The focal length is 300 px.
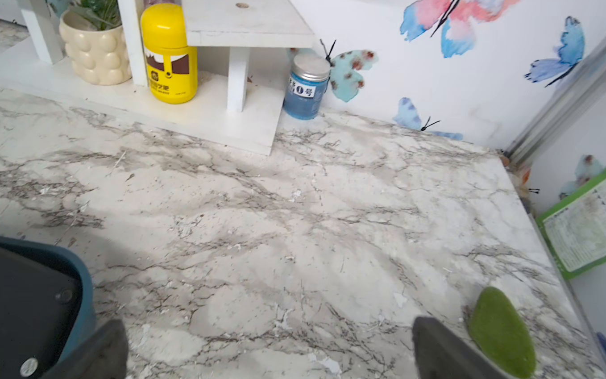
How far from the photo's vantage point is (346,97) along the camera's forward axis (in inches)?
21.85

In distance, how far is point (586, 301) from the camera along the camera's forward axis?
468 mm

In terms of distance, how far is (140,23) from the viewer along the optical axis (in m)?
0.372

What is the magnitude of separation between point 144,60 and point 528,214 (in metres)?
0.640

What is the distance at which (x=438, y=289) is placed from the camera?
38.0 cm

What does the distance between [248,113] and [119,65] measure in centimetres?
20.4

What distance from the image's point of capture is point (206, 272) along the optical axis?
0.311 metres

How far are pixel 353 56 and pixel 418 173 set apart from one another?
0.208 m

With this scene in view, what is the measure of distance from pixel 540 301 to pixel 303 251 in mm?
289

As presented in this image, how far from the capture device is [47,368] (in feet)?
0.606

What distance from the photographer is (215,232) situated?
0.342 meters

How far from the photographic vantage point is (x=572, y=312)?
0.409 m

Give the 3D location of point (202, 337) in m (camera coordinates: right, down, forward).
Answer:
(-0.093, 0.126, 0.273)

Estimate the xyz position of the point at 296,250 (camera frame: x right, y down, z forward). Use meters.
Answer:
(-0.010, 0.066, 0.358)

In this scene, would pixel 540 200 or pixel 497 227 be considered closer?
pixel 497 227

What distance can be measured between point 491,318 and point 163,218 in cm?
36.2

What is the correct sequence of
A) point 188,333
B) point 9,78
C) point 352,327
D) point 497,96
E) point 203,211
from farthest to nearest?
point 497,96 → point 9,78 → point 203,211 → point 352,327 → point 188,333

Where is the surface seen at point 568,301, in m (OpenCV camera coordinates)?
(0.316, 0.125, 0.419)

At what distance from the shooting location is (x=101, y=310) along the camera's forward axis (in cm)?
26.0

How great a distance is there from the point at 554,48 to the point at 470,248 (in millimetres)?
321

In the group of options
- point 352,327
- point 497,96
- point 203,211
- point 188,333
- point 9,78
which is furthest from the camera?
point 497,96

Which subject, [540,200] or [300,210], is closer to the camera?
[300,210]

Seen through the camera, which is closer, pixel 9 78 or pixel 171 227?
pixel 171 227
